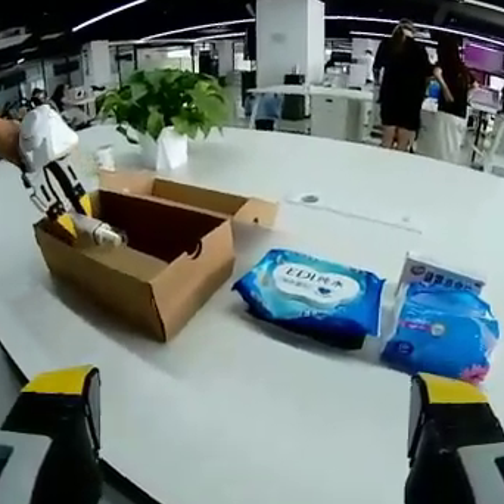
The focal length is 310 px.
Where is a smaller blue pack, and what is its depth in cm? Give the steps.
Location: (323, 299)
Edges: (240, 278), (378, 316)
Apparent size = √((378 - 240)² + (316 - 278)²) = 143 px
Real size ≈ 16.8 cm
Depth = focal length · real size / apparent size = 310 · 16.8 / 143 = 36.4 cm
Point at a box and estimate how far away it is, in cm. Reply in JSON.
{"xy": [152, 280], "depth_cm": 29.6}
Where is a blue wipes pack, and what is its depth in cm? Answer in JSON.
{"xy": [447, 329], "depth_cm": 27.2}
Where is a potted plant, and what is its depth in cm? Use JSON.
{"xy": [165, 106], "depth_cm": 75.8}
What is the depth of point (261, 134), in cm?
125.3
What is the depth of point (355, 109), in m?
3.208
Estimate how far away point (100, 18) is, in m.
4.472
